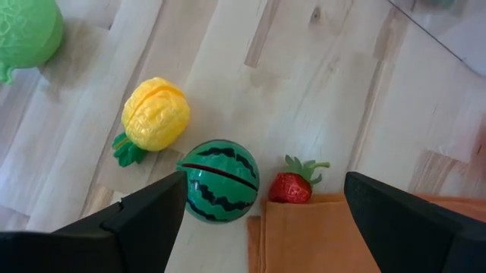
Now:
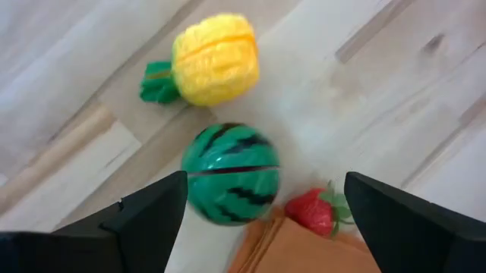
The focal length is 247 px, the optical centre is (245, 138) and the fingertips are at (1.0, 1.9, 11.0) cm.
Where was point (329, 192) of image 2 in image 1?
[295, 166]
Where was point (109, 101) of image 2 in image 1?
[104, 181]
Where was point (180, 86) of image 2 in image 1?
[136, 143]
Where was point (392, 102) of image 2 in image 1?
[310, 72]
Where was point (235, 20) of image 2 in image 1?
[149, 82]
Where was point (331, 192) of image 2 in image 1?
[298, 165]
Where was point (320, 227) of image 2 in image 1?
[295, 195]
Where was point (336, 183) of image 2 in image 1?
[300, 156]
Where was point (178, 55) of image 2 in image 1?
[125, 123]
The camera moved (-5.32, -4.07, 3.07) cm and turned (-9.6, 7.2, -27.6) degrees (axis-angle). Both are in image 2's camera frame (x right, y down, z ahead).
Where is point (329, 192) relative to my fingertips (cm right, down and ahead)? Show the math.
In image 1: (295, 166)
Lens distortion: small
Corrected for the turn = (295, 166) rotated by (9.6, -7.2, 27.6) degrees = (256, 138)
Parallax in x = 256 − 329 = -73 px
Pixels from centre = 256 − 245 = 11 px
Depth = (focal length × move right − pixels from centre × move ahead) ÷ parallax = (247 × (-5.32) − 11 × 3.07) ÷ (-73) = (-1314.04 − 33.77) ÷ (-73) = -1347.81 ÷ (-73) = 18.5 cm
Right of the camera = (x − centre x) × depth ÷ focal length = (329 − 245) × 18.5 ÷ 247 = 6.3 cm
Down from the camera = (y − centre y) × depth ÷ focal length = (192 − 138) × 18.5 ÷ 247 = 4.0 cm
From the fingertips = (right, down, depth) − fingertips = (6.3, 4.0, 18.5) − (1.0, 1.9, 11.0) = (5.3, 2.1, 7.5) cm
Would closing now pinch that exact spot? no
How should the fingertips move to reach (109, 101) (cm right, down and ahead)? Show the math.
In image 1: (104, 181)
Lens distortion: small
Corrected for the turn = (104, 181) rotated by (9.6, -7.2, 27.6) degrees = (65, 58)
Parallax in x = 65 − 109 = -44 px
Pixels from centre = 65 − 245 = -180 px
Depth = (focal length × move right − pixels from centre × move ahead) ÷ parallax = (247 × (-5.32) − (-180) × 3.07) ÷ (-44) = (-1314.04 − (-552.6)) ÷ (-44) = -761.44 ÷ (-44) = 17.3 cm
Right of the camera = (x − centre x) × depth ÷ focal length = (109 − 245) × 17.3 ÷ 247 = -9.5 cm
Down from the camera = (y − centre y) × depth ÷ focal length = (101 − 138) × 17.3 ÷ 247 = -2.6 cm
From the fingertips = (right, down, depth) − fingertips = (-9.5, -2.6, 17.3) − (1.0, 1.9, 11.0) = (-10.5, -4.5, 6.3) cm
Would closing now pinch that exact spot? no
